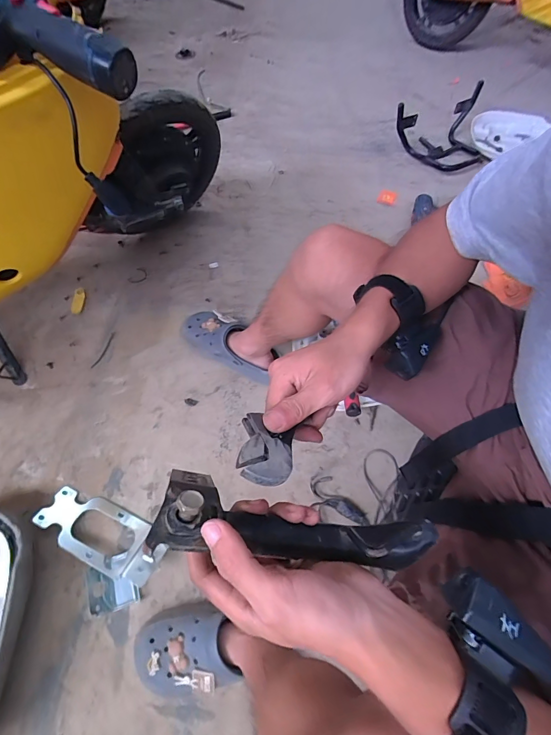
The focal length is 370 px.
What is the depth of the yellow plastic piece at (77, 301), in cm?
94.0
